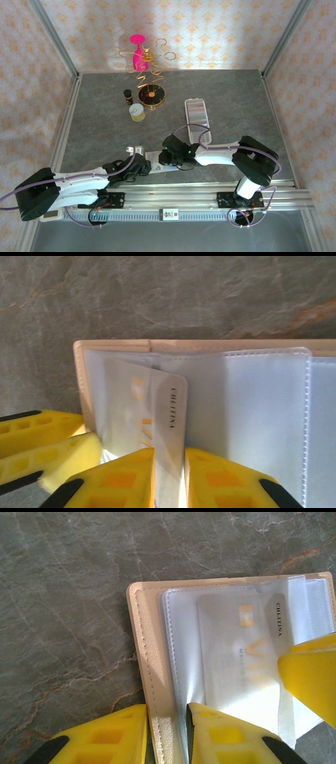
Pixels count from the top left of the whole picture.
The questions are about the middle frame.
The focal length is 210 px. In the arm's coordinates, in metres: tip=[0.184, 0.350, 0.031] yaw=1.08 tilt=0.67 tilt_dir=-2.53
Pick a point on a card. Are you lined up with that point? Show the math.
Card: pixel (158, 408)
Going straight down, the gripper lands at: (175, 454)
Error right in the picture ≈ -0.009 m
Error up in the picture ≈ 0.021 m
Picture right, in the arm's axes = (cos(yaw), sin(yaw)) = (cos(1.08), sin(1.08)) = (0.471, 0.882)
Picture up, in the arm's axes = (-sin(yaw), cos(yaw)) = (-0.882, 0.471)
Move = error right × picture right + error up × picture up = -0.009 × (0.471, 0.882) + 0.021 × (-0.882, 0.471) = (-0.023, 0.002) m
Goal = tip + move = (0.184, 0.350) + (-0.023, 0.002) = (0.161, 0.352) m
Length of the move = √((-0.023)² + 0.002²) = 0.023 m
Lined up (within 0.02 m)? 0.023 ≥ 0.02, so no
